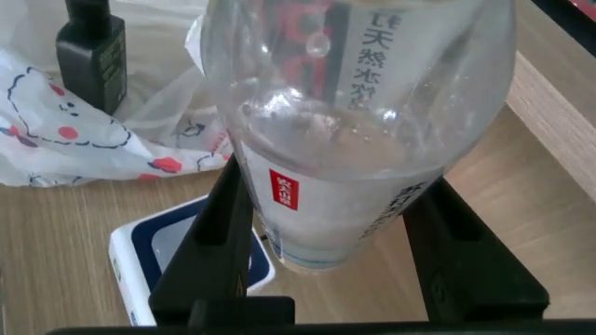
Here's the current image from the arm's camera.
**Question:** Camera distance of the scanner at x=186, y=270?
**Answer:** 71 millimeters.

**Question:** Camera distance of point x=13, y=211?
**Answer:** 260 millimeters.

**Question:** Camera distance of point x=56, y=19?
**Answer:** 333 millimeters.

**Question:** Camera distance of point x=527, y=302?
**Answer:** 65 millimeters.

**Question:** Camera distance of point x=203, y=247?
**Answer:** 77 millimeters.

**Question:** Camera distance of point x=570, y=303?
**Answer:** 326 millimeters.

